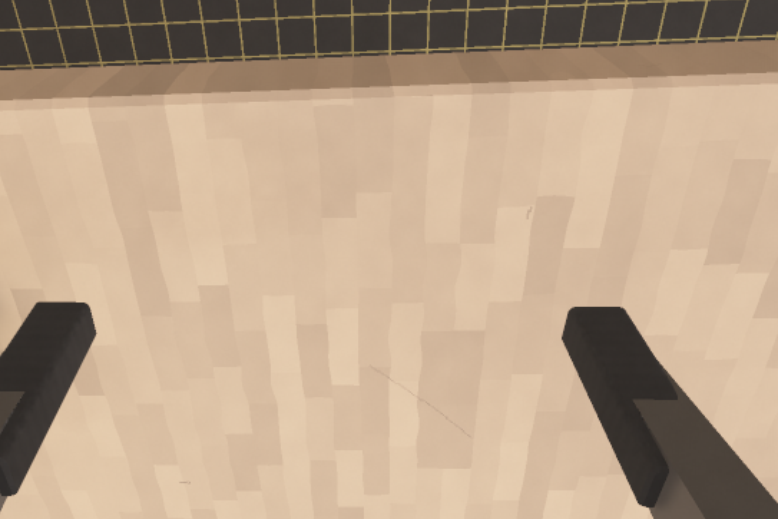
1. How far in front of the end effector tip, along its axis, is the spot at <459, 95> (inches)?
about 2.2 in
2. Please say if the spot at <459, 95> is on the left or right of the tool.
right
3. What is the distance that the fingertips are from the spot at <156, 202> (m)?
about 0.075 m
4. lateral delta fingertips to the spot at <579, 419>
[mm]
right by 81 mm
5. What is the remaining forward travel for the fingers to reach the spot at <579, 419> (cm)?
about 5.5 cm
